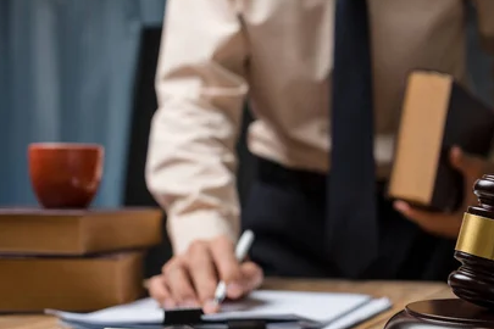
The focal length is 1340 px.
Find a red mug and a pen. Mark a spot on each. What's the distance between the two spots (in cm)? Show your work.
Red mug: pixel (65, 173), depth: about 169.6 cm
Pen: pixel (239, 257), depth: about 166.8 cm
Offset across the image: about 24.7 cm
Depth offset = 169.6 - 166.8 = 2.8 cm
Distance = sqrt(offset across the image^2 + depth offset^2) = sqrt(24.7^2 + 2.8^2) = 24.9 cm
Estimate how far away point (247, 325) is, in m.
1.366
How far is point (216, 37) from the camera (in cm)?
194.7
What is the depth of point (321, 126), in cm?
206.6
